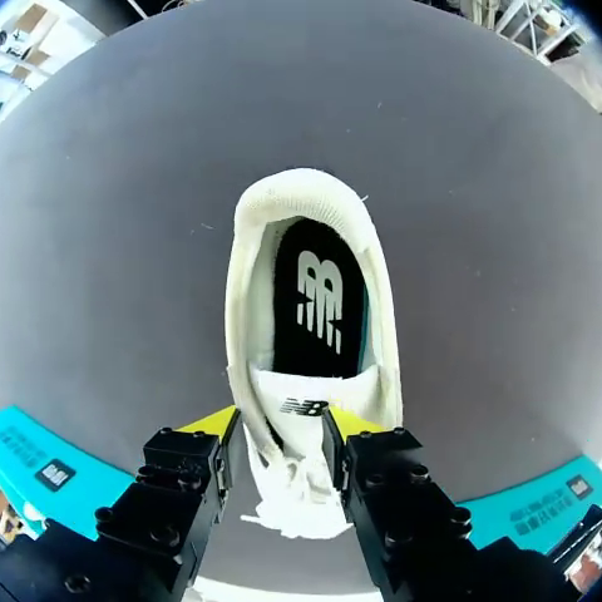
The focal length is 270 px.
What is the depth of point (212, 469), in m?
0.068
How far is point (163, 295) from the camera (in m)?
0.211
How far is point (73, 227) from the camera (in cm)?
21.5
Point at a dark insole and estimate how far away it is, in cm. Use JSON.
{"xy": [320, 291], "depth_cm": 15.4}
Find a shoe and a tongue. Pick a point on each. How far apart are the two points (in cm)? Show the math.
Shoe: pixel (309, 312), depth ≈ 16.0 cm
Tongue: pixel (292, 400), depth ≈ 11.0 cm
Difference in the image plane ≈ 3.9 cm
Depth difference = 16.0 - 11.0 = 5.0 cm
Distance = sqrt(difference in the image plane^2 + depth difference^2) = sqrt(3.9^2 + 5.0^2) = 6.3 cm
